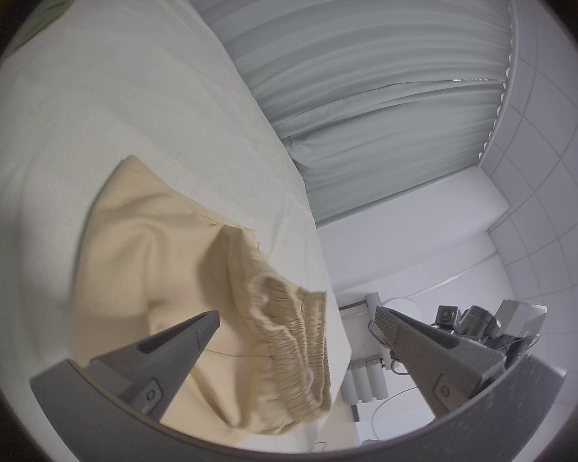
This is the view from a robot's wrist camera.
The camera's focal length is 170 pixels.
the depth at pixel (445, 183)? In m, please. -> 1.668
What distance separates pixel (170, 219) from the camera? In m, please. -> 0.141
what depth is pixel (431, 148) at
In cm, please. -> 126.8
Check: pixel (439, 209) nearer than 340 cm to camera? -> yes
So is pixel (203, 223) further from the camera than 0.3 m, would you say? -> no
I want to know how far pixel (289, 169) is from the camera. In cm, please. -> 101.2
